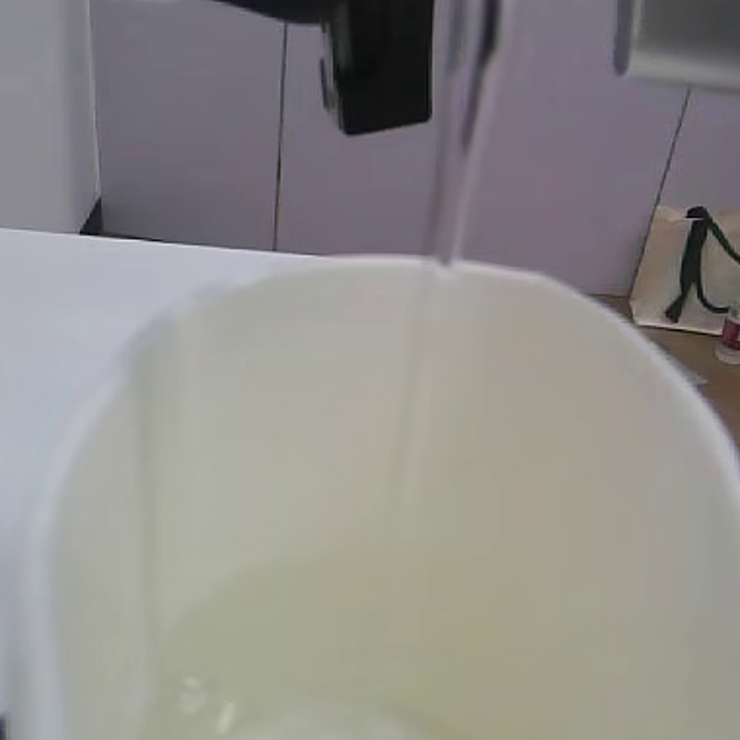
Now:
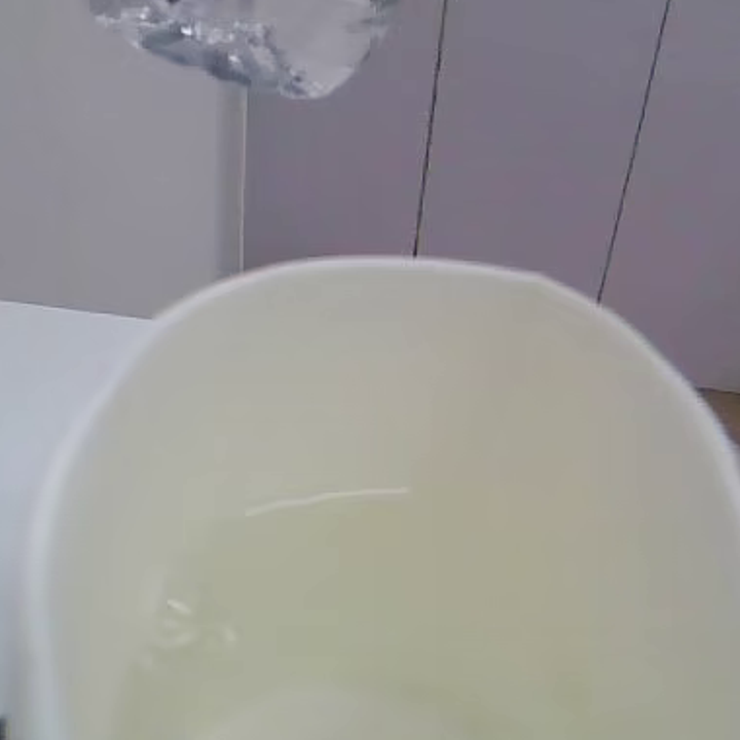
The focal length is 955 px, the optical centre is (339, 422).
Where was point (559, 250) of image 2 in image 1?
[423, 158]
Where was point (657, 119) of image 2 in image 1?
[510, 21]
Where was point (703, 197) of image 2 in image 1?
[559, 100]
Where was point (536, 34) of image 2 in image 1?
out of view
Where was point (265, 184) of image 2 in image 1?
[116, 97]
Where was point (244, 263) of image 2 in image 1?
[101, 184]
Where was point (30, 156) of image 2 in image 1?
out of view
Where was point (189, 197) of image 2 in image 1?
[32, 112]
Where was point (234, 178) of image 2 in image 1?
[81, 91]
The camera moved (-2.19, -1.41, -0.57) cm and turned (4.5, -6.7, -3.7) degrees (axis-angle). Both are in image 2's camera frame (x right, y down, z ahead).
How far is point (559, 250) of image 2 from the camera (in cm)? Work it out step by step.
Match in image 1: (423, 158)
Lens distortion: small
With the camera's turn undone = (423, 158) rotated by (-4.5, 6.7, 3.7) degrees = (549, 243)
Disparity in x = 549 − 559 = -10 px
Pixels from centre = 549 − 339 = 210 px
Depth = (focal length × move right − pixels from centre × move ahead) ÷ disparity = (955 × (-2.19) − 210 × (-0.57)) ÷ (-10) = (-2091.45 − (-119.7)) ÷ (-10) = -1971.75 ÷ (-10) = 197.2 cm
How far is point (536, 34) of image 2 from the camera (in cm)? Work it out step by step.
Match in image 1: out of view, so can't triangulate
Depth ≈ 178.9 cm
